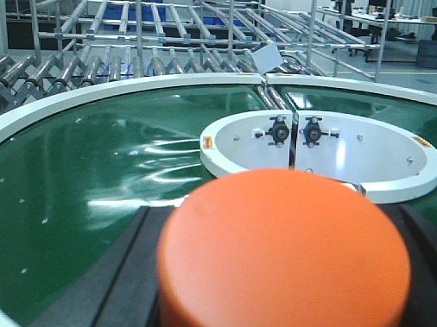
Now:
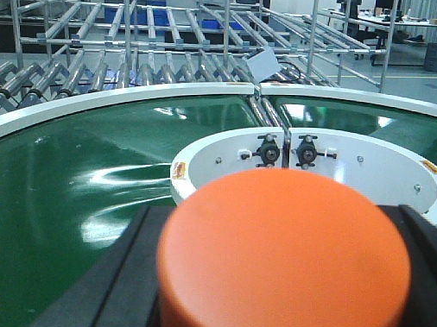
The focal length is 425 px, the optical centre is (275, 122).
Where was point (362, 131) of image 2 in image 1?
[361, 114]
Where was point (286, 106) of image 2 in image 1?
[291, 94]
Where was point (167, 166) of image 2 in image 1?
[194, 141]
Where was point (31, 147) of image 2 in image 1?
[73, 126]
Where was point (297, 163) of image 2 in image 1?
[304, 142]
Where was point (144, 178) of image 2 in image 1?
[177, 149]
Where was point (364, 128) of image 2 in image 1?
[362, 112]
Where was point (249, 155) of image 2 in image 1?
[262, 134]
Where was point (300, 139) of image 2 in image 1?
[307, 120]
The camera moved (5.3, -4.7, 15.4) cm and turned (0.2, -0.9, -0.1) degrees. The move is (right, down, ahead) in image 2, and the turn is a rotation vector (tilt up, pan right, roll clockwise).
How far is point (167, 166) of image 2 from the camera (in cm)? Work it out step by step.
Match in image 1: (194, 141)
Lens distortion: small
Without the rotation = (194, 141) rotated by (-0.2, 0.9, 0.1) degrees = (201, 142)
Parallax in x = 201 - 167 = 34 px
Pixels from centre = 201 - 275 = -74 px
Depth = (focal length * move right - pixels from centre * move ahead) / parallax = (425 * 5.3 - (-74) * 15.4) / 34 = (2252.5 - (-1139.6)) / 34 = 3392.1 / 34 = 99.8 cm
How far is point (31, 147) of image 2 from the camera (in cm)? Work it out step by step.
Match in image 1: (73, 126)
Lens distortion: small
Without the rotation = (73, 126) rotated by (-0.2, 0.9, 0.1) degrees = (81, 127)
Parallax in x = 81 - 31 = 50 px
Pixels from centre = 81 - 275 = -194 px
Depth = (focal length * move right - pixels from centre * move ahead) / parallax = (425 * 5.3 - (-194) * 15.4) / 50 = (2252.5 - (-2987.6)) / 50 = 5240.1 / 50 = 104.8 cm
